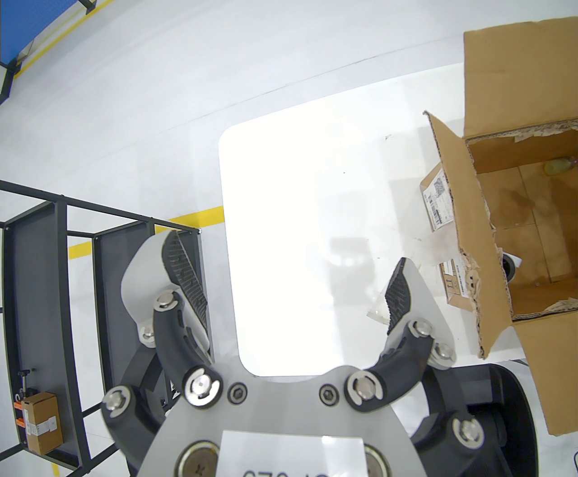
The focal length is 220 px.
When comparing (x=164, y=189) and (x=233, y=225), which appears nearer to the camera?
(x=233, y=225)

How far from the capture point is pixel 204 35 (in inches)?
55.57

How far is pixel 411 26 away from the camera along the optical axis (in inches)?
42.01

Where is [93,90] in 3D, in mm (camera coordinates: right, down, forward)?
(-1562, -1273, 1665)

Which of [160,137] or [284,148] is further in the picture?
[160,137]

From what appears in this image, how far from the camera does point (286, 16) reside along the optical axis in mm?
1265

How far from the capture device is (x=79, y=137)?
164.1cm

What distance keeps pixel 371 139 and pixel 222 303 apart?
102.3 cm

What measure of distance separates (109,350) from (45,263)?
1.834 feet

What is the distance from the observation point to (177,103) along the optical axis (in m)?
1.400

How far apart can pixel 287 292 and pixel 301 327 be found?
77 mm

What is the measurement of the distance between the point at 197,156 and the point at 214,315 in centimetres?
94.0

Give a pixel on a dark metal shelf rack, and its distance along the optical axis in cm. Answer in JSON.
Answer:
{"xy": [53, 270], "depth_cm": 59.4}

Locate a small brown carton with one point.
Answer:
[39, 423]

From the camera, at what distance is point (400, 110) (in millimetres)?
441

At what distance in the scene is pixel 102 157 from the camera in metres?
1.536

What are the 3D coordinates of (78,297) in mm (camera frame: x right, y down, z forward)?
(-1435, 390, 1458)

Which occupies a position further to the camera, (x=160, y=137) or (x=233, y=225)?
(x=160, y=137)

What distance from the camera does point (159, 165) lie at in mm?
1377
